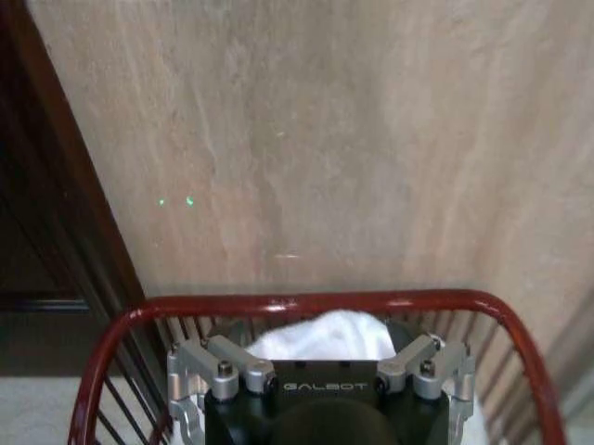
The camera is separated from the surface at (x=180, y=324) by 35.0 cm.
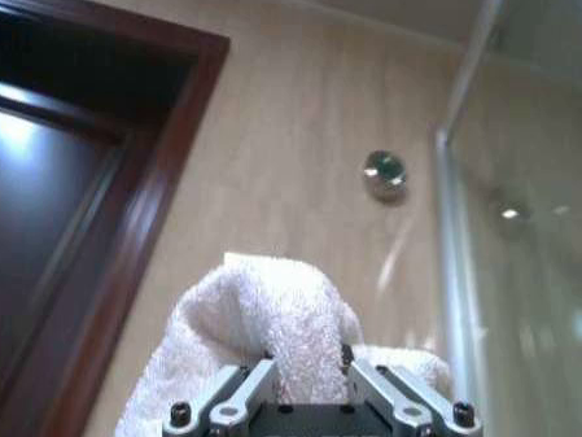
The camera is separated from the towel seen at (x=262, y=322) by 21.1 cm.
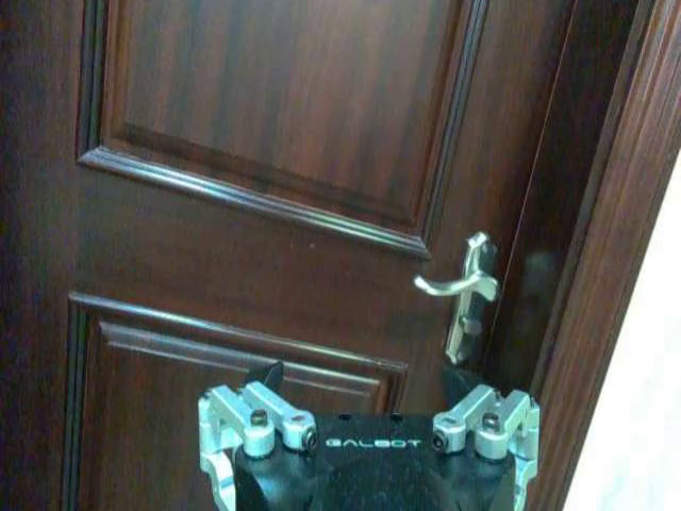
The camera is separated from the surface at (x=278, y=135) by 43.9 cm.
